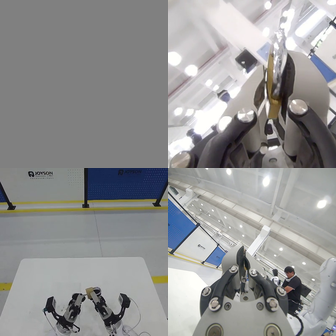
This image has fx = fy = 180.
**Where along the depth axis is the brass padlock near 273,99, counting from the camera in m?**
0.17 m

**Where along the depth axis is the point at 327,5, counting from the camera in m?**
4.96 m

**Where along the depth axis is the point at 186,115, counting from the camera in m?**
6.43 m

